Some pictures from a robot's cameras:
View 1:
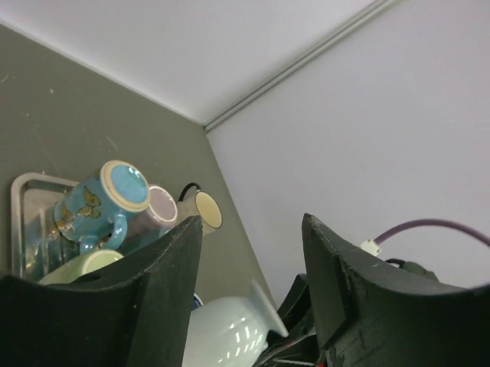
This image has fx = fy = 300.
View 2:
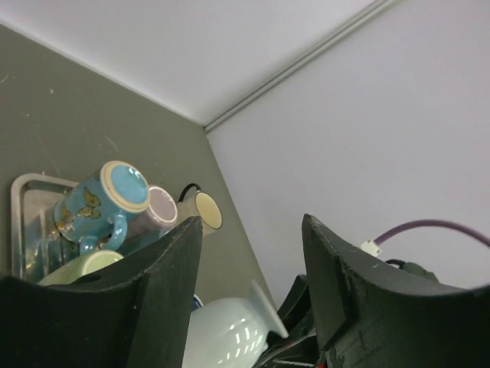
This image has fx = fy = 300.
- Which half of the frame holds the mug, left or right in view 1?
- Left
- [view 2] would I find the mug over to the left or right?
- Left
